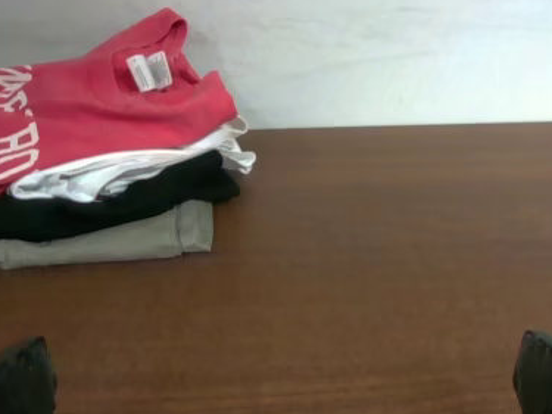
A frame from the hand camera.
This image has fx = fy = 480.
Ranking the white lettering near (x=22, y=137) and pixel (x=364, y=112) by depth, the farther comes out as pixel (x=364, y=112).
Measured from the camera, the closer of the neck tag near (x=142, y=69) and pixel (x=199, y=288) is pixel (x=199, y=288).
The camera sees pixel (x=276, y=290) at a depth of 363 millimeters.
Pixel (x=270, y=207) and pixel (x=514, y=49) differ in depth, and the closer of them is pixel (x=270, y=207).
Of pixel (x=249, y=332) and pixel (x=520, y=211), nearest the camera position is pixel (x=249, y=332).
